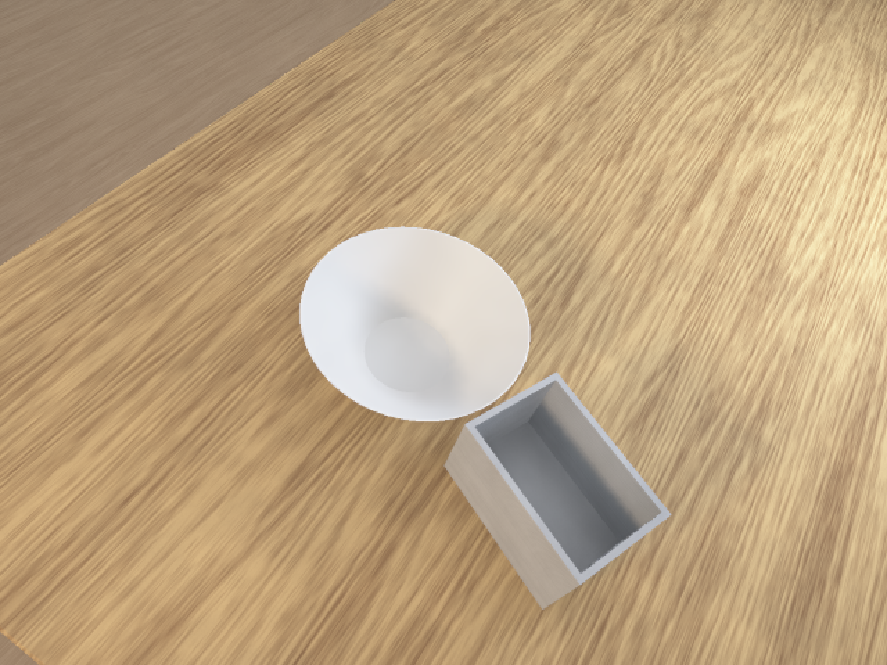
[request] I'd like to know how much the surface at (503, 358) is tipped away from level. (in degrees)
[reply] 49
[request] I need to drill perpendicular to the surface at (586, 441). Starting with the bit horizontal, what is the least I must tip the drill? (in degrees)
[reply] 0
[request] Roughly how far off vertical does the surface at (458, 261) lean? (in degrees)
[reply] 41
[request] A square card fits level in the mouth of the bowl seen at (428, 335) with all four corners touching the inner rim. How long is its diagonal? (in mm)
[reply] 161
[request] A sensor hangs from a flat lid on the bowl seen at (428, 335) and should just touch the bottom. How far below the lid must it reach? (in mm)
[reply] 52
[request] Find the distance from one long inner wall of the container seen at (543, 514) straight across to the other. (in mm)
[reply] 69
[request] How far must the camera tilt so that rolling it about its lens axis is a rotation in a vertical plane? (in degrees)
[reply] 55
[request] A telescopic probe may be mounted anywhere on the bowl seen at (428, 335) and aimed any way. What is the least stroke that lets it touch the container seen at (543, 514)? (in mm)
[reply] 6
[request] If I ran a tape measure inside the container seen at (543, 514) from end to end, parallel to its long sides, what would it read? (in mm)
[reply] 106
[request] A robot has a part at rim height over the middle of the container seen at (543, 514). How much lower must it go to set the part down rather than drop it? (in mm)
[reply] 65
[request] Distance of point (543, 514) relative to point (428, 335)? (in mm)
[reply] 160
